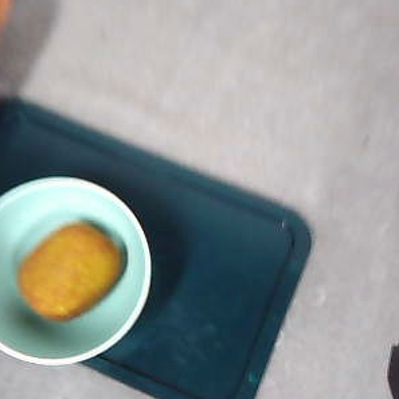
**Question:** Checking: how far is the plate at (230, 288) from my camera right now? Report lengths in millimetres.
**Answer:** approximately 439 millimetres

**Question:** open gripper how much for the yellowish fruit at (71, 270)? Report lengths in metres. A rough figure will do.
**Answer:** approximately 0.07 metres

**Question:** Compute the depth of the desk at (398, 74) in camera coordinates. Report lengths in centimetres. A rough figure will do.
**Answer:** approximately 48 centimetres

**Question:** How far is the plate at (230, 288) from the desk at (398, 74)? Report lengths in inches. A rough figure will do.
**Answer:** approximately 9 inches

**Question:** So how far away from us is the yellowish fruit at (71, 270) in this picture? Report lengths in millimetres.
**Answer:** approximately 399 millimetres

